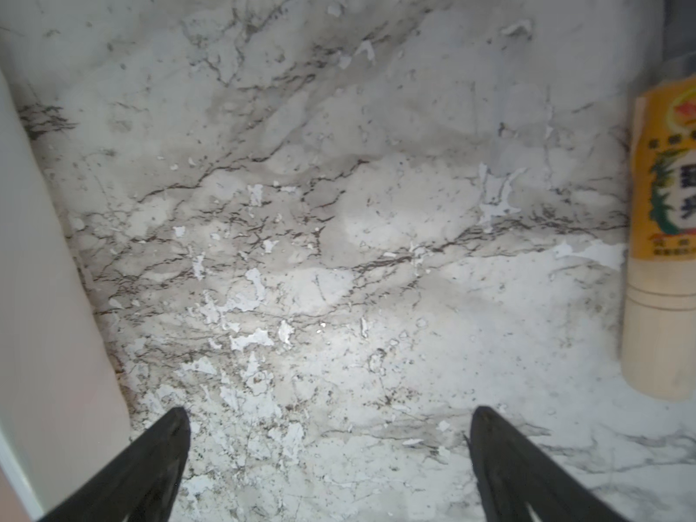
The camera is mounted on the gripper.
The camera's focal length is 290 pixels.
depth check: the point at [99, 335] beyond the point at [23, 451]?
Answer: yes
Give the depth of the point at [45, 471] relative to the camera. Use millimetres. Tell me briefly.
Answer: Estimated at 119 mm.
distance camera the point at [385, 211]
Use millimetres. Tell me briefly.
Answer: Looks like 148 mm.
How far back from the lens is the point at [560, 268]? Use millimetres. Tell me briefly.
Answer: Roughly 154 mm.
